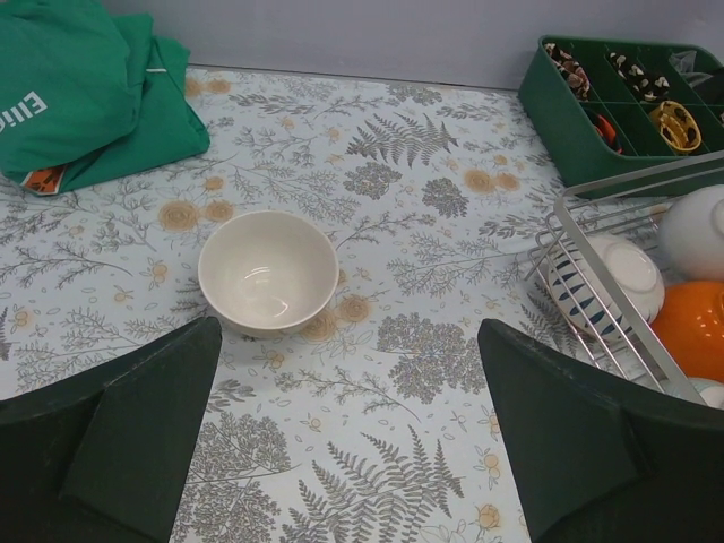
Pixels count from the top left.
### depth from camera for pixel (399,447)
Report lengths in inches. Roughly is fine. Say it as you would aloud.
Fifteen inches.

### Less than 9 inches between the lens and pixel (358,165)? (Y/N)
N.

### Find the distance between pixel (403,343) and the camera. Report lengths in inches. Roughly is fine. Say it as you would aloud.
Seventeen inches.

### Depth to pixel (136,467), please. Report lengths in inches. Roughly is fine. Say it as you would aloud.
Four inches.

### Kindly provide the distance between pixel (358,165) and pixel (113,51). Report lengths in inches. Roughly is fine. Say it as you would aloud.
Eleven inches.

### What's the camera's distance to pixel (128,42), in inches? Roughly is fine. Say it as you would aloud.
Nineteen inches.

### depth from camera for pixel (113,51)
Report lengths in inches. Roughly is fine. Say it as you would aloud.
Seventeen inches.

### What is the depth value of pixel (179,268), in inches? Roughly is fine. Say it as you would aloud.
Seventeen inches.

